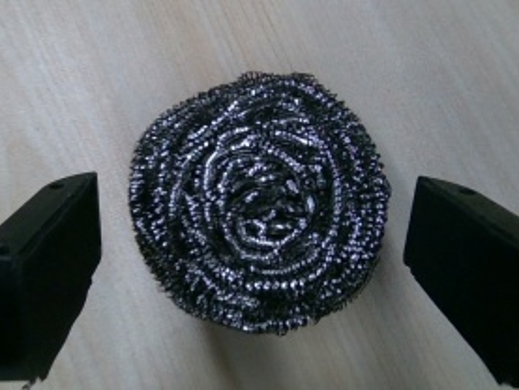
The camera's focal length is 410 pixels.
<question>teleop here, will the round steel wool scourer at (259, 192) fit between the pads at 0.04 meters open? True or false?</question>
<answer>false</answer>
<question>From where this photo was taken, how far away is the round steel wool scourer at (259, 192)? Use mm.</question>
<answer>82 millimeters</answer>
